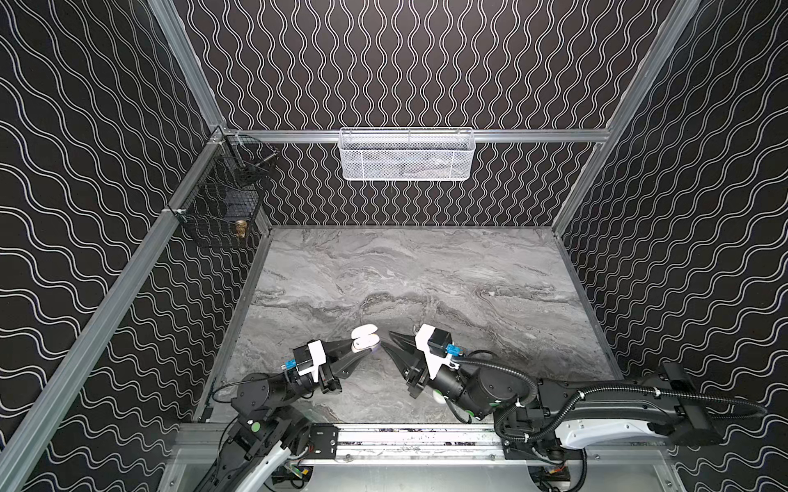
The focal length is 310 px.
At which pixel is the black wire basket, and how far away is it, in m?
(229, 183), 1.018 m
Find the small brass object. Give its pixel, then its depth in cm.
(240, 225), 82.5 cm
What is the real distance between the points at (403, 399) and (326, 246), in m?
0.62
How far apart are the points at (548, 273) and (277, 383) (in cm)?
95.2
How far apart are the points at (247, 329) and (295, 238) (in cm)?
39.5
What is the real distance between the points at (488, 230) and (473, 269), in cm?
21.5
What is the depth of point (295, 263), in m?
1.12
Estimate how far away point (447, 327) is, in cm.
96.1
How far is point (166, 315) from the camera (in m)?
0.73
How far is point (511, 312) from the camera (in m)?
1.00
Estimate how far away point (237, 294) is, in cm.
109.1
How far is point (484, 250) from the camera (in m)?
1.16
